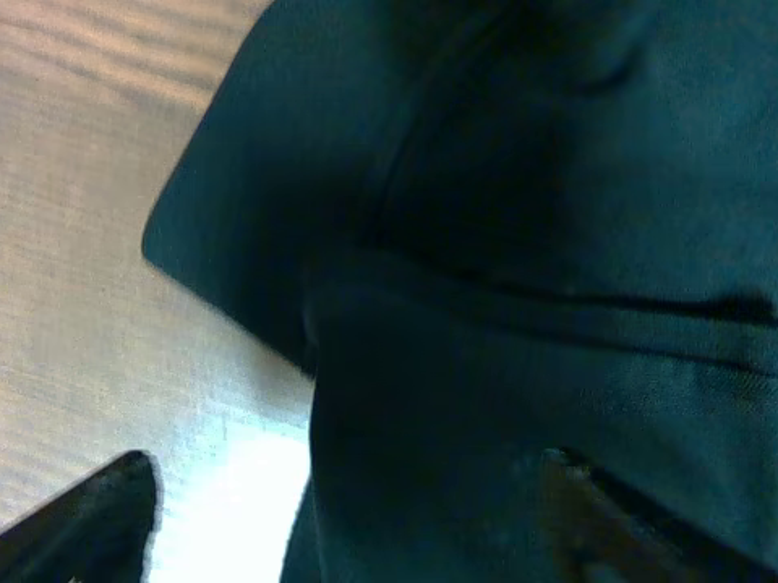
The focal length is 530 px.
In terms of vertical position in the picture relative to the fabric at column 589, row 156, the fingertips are further down.
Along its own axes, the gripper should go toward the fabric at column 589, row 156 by 3.1 in to the right and 1.4 in up.
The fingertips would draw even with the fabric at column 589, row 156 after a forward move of 4.1 in.
